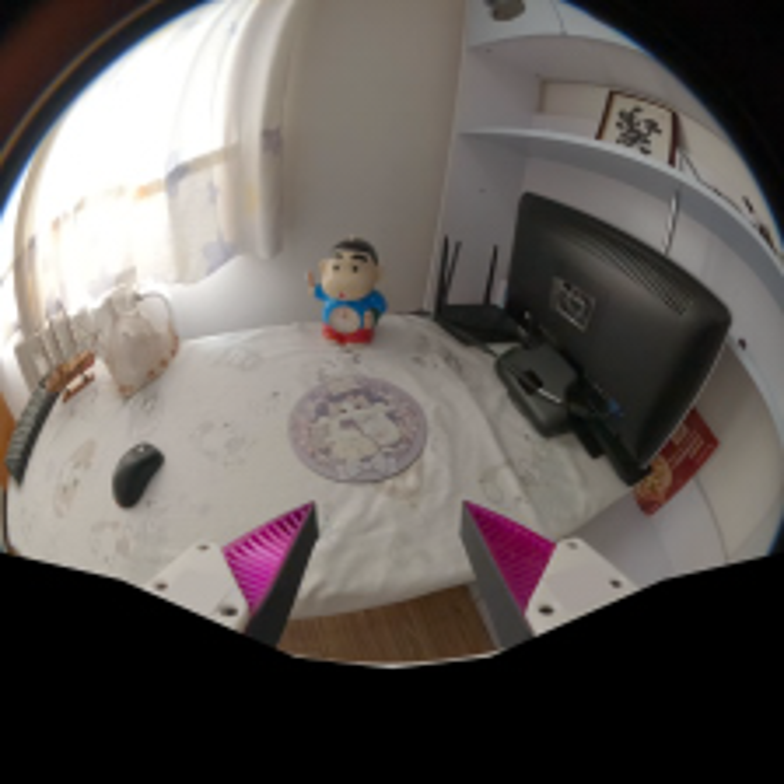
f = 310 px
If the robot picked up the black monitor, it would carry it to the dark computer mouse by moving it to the left in the frame.
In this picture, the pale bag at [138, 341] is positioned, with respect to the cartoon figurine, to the left.
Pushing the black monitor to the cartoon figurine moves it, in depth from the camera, farther
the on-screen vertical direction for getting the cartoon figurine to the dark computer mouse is down
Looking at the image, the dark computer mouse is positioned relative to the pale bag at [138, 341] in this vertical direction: down.
